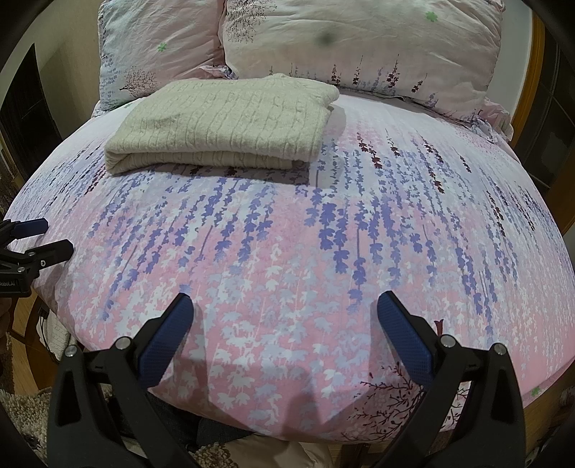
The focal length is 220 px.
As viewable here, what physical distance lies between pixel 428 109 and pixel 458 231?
328 mm

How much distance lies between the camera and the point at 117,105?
39.0 cm

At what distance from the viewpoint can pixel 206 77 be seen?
368 millimetres

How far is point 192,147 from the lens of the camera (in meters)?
0.16

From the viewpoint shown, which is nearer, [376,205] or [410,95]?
[376,205]

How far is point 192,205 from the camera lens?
0.16m

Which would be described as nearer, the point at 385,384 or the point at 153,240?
the point at 385,384

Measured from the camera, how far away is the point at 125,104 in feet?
1.19

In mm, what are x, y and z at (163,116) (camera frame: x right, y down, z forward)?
(-111, -107, 155)

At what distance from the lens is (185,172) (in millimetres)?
181

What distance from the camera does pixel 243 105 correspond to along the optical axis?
0.16m

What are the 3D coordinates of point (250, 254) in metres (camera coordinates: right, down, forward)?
(-0.022, 0.011, 0.131)

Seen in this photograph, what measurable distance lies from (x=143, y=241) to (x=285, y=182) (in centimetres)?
11.8

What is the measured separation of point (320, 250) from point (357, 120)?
20.9 cm

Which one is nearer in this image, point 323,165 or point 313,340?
point 313,340

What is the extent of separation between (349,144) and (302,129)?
0.08 metres

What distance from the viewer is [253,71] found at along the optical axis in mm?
326

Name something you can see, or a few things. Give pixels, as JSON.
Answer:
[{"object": "shaggy rug", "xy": [21, 413]}]
